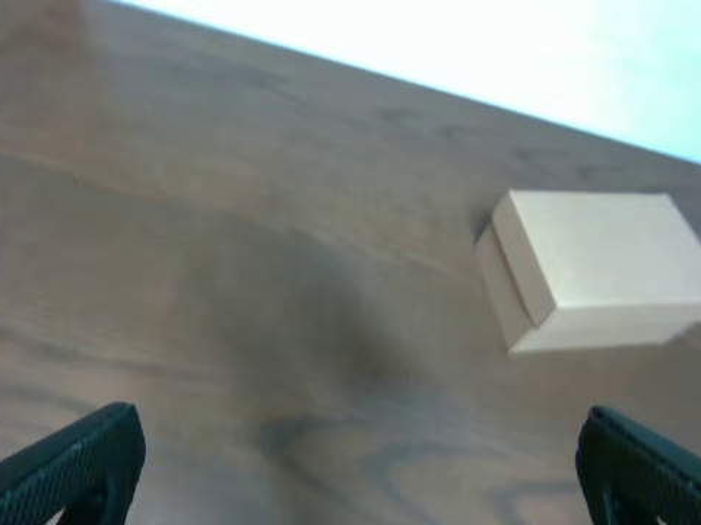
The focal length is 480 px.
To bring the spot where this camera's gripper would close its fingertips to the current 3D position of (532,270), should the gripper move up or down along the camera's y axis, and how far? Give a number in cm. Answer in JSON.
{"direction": "up", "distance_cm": 2.7}

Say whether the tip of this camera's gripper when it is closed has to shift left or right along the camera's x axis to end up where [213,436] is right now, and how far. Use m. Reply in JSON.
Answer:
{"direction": "left", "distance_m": 0.112}

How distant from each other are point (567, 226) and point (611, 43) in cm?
35.7

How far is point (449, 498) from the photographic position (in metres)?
0.388

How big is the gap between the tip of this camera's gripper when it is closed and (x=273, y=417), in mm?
331

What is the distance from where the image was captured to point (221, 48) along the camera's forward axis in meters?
0.697

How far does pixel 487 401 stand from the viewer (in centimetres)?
44.1

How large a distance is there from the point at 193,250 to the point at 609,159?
0.592 meters

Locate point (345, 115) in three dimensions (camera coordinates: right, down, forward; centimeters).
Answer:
(-0.7, -20.2, 65.2)

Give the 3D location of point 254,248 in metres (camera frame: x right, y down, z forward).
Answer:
(-0.100, -0.015, 0.501)

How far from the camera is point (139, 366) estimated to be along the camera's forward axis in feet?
1.352

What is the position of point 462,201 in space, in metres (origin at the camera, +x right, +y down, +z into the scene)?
(0.139, -0.075, 0.589)

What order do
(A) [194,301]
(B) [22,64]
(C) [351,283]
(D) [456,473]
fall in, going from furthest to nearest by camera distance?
(B) [22,64] > (C) [351,283] > (A) [194,301] > (D) [456,473]

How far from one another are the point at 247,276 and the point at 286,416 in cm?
14.8

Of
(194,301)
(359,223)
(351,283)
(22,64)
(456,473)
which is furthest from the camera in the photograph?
(22,64)

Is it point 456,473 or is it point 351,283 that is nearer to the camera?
point 456,473

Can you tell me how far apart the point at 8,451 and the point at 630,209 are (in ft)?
1.941

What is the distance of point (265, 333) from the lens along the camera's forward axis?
1.468ft

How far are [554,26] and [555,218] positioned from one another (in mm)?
341

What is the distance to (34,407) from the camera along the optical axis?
1.249 feet

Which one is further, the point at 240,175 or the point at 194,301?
the point at 240,175

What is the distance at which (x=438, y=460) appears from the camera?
1.328 feet

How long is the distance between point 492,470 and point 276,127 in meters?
0.467

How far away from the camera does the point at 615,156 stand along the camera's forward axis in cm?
69.2

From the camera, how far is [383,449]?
1.321ft

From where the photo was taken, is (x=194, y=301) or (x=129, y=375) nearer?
(x=129, y=375)

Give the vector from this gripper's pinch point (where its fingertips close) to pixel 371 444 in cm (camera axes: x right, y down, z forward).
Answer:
(1.8, 12.1, 30.8)
